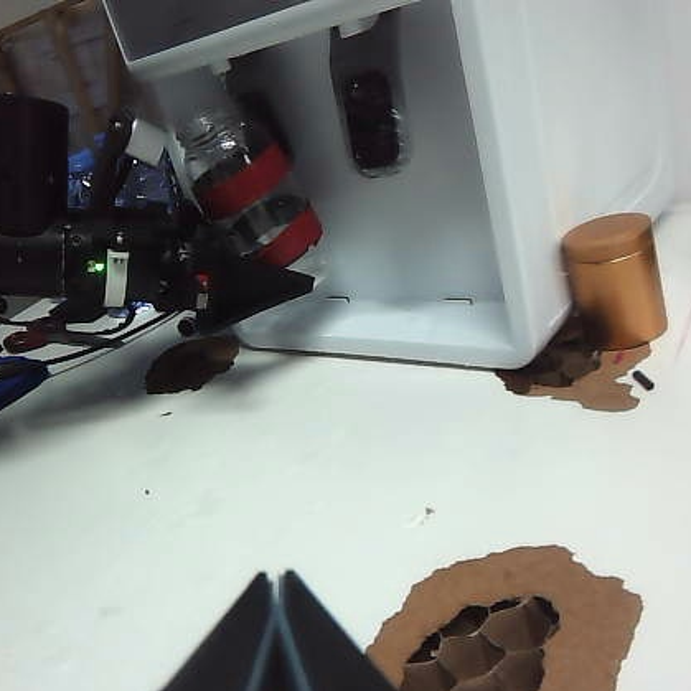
the bottle at column 239, row 172 broader than 10 cm
(A) Yes (B) No
(B)
Okay, and how long is the bottle at column 239, row 172?
(A) 10.8 cm (B) 2.5 cm (C) 5.2 cm
(A)
Tell me the distance from the camera to the bottle at column 239, row 172.
(A) 10.9 cm (B) 46.1 cm (C) 22.4 cm
(B)
